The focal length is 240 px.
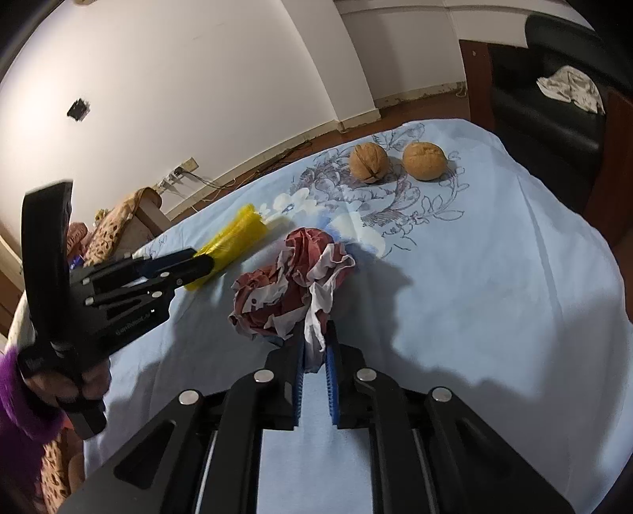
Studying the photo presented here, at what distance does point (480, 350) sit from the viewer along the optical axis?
9.6 centimetres

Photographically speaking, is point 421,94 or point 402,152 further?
point 421,94

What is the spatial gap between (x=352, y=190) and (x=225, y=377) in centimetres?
17.9

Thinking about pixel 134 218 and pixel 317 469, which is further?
pixel 134 218

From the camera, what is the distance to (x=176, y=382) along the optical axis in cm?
15.8

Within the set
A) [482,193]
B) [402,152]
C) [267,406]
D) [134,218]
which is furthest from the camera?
[134,218]

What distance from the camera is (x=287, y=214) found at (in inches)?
8.62

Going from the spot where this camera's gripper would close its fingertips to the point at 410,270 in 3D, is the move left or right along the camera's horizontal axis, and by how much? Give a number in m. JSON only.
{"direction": "right", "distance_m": 0.057}

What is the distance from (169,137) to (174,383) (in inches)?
66.70

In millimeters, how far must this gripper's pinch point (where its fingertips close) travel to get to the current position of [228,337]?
75

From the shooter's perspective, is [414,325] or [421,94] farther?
[421,94]

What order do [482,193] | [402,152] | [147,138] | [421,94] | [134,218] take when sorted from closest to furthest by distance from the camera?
1. [482,193]
2. [402,152]
3. [134,218]
4. [147,138]
5. [421,94]

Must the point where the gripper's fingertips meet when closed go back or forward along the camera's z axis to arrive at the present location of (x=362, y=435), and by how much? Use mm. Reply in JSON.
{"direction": "back", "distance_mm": 33}

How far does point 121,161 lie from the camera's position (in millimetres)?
1222

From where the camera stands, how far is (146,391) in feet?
0.534

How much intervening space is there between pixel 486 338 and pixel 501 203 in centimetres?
10.1

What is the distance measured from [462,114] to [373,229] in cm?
166.6

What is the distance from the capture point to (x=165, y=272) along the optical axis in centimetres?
15.0

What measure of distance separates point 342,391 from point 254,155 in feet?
5.629

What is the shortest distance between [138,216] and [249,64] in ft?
3.637

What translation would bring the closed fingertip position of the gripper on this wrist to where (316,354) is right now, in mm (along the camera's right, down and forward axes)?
(0, 3, -23)

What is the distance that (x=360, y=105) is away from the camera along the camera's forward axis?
4.268ft

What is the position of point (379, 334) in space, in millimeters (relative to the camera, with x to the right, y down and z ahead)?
(35, 36, 125)

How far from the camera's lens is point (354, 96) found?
1243mm

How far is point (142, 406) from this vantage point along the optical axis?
0.506 ft

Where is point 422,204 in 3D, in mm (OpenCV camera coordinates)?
(80, -48, 165)

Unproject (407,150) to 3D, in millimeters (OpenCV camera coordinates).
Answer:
(75, -96, 170)
